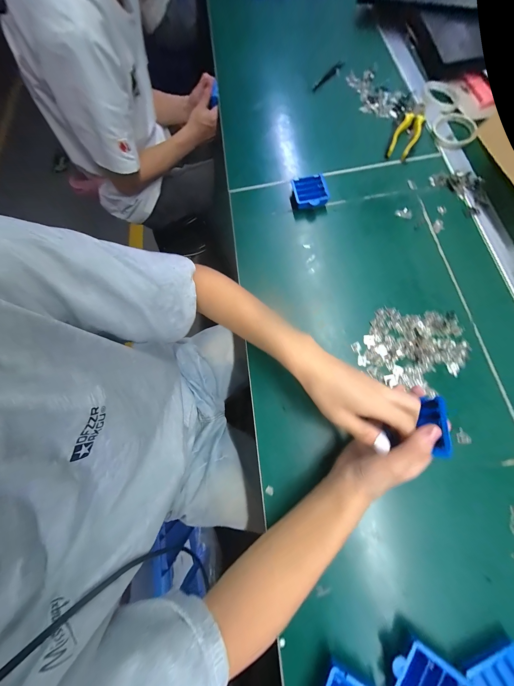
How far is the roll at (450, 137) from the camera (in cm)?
46.7
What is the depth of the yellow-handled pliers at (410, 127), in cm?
47.2
